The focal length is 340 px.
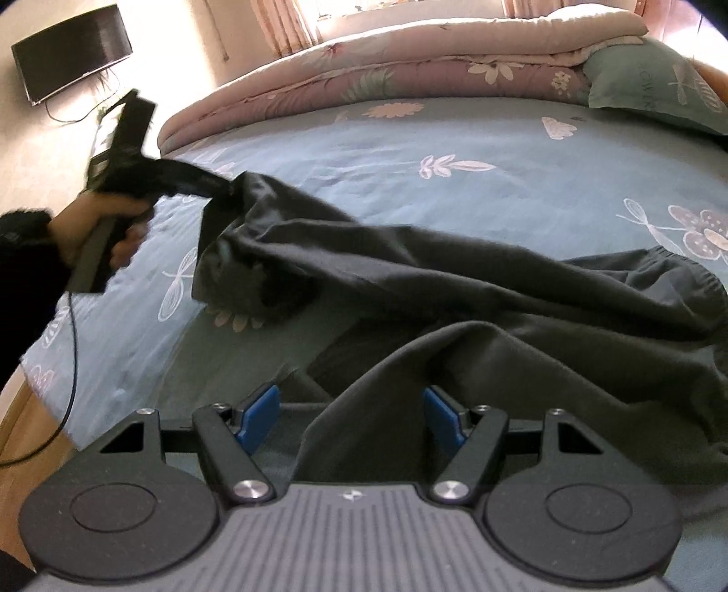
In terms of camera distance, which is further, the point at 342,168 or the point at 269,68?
the point at 269,68

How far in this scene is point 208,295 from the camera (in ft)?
1.026

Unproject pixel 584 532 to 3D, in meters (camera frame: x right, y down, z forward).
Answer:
(0.039, 0.037, 0.038)

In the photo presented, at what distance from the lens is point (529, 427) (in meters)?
0.084

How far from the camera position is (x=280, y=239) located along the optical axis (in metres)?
0.284

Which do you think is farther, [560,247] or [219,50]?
[219,50]

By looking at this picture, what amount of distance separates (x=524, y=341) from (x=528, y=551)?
16.8 cm

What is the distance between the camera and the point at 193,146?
42.05 inches

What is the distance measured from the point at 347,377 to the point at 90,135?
2.012 metres

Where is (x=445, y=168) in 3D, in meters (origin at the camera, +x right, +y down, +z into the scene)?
(0.129, -0.205, 0.439)

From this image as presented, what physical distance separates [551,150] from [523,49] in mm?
449

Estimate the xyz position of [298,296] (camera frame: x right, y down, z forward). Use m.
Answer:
(-0.051, -0.015, 0.310)

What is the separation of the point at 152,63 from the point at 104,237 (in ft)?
7.189

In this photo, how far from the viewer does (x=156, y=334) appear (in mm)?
348

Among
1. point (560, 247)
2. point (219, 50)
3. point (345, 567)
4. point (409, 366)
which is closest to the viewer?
point (345, 567)

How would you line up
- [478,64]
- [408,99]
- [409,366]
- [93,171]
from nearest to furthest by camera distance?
[409,366], [93,171], [478,64], [408,99]

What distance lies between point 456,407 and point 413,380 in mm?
80

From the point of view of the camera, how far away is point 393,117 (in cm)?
66.3

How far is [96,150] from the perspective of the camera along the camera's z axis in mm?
205

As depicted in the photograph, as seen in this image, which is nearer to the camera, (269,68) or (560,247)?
(560,247)

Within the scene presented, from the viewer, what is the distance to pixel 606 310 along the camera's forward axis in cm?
17.4

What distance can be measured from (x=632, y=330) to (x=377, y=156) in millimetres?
466

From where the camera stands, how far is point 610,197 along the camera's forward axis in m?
0.316
